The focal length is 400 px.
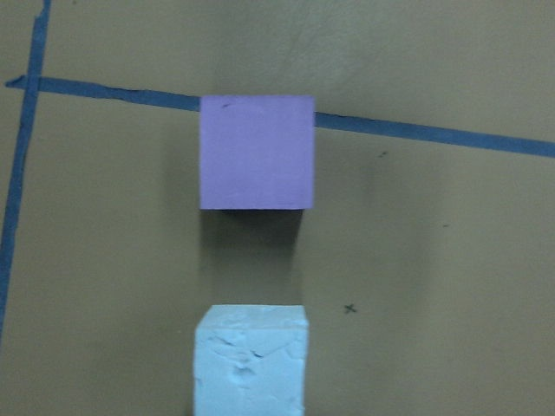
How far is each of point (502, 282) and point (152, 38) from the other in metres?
0.29

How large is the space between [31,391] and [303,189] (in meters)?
0.23

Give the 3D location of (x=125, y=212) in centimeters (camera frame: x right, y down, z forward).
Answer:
(-10.3, 0.4, 27.0)

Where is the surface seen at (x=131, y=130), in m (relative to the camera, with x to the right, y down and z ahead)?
(-0.099, -0.051, 0.270)

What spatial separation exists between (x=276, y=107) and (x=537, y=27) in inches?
7.96

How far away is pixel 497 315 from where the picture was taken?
27.4 cm

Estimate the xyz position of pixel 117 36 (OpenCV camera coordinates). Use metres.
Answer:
(-0.108, -0.114, 0.269)

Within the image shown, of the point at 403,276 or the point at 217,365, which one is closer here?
the point at 217,365

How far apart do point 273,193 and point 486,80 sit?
17.6 cm

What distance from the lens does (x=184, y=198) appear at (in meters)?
0.27

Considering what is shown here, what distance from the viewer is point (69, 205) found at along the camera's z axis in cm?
26.9

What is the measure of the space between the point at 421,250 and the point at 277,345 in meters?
0.12

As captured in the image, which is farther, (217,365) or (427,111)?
(427,111)

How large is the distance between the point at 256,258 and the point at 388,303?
0.10 meters

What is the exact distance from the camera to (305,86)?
0.27 meters

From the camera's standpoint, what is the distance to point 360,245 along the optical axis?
10.72 inches

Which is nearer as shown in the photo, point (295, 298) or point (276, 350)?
point (276, 350)

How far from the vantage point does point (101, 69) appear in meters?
0.27

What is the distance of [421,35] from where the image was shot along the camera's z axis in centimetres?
27.2

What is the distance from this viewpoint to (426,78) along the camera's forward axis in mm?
273

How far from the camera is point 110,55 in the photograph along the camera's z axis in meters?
0.27
